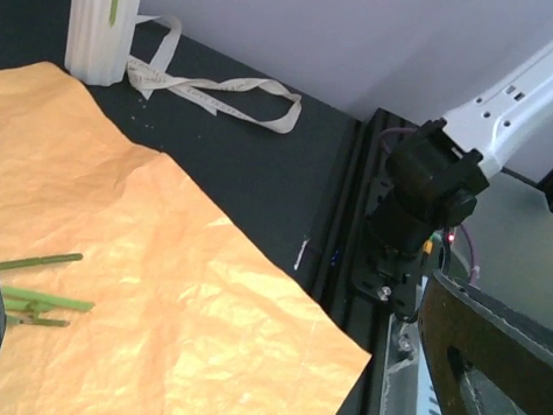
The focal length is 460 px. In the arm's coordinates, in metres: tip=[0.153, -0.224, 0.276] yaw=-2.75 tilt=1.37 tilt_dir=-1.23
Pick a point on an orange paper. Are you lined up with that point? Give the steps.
Orange paper: at (2, 164)
Going straight down, the gripper lands: below the picture
Gap right in the picture ~ -0.149 m
Gap up in the picture ~ 0.287 m
Picture right, in the arm's axes = (cos(yaw), sin(yaw)) = (cos(-2.75), sin(-2.75)) = (-0.924, -0.382)
Picture up, in the arm's axes = (-sin(yaw), cos(yaw)) = (0.382, -0.924)
Move = gap right * picture right + gap up * picture up = -0.149 * (-0.924, -0.382) + 0.287 * (0.382, -0.924) = (0.247, -0.208) m
Goal = tip + move = (0.153, -0.224) + (0.247, -0.208) = (0.400, -0.432) m
Distance to move = sqrt(0.247**2 + (-0.208)**2) = 0.323 m
Lined up (within 0.02 m)? 0.323 >= 0.02, so no
